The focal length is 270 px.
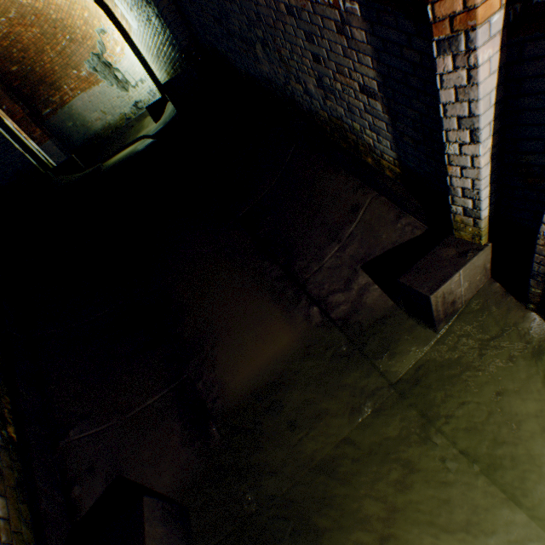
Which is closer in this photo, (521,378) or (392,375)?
(521,378)

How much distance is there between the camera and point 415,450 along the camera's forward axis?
7.52 feet

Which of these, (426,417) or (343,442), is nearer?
(426,417)

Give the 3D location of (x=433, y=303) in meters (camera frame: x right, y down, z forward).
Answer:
(1.35, 0.26, 2.27)

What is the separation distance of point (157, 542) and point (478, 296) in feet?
10.9

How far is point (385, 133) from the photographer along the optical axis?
8.77 feet

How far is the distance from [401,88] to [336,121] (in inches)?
39.1

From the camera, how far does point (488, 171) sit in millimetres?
1938

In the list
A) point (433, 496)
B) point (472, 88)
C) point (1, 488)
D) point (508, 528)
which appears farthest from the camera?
point (1, 488)

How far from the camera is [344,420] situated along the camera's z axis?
8.75 feet

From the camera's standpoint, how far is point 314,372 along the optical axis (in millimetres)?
2910

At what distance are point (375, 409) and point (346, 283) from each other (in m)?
1.30

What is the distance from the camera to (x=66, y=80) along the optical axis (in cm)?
1087

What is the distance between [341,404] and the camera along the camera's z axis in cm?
273

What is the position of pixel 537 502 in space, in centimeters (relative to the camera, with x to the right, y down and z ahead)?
(169, 147, 174)

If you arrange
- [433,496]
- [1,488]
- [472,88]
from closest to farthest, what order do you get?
[472,88] < [433,496] < [1,488]

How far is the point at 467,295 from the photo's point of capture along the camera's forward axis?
2482 millimetres

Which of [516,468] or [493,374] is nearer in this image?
[516,468]

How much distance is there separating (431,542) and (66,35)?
1540cm

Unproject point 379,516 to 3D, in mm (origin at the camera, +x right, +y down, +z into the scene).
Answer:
(831, 1897, 2119)

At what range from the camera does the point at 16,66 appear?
1012cm

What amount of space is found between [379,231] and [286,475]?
268 cm

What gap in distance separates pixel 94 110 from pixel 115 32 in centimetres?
397
